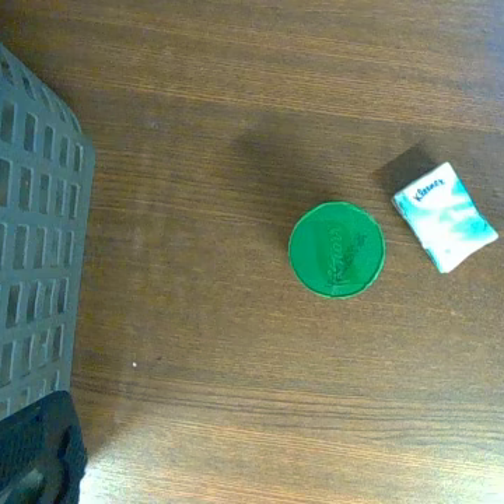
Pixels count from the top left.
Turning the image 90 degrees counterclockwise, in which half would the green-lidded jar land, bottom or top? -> Top.
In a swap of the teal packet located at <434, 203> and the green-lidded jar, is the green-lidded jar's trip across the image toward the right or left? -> Right.
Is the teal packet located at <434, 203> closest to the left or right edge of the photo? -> Right.
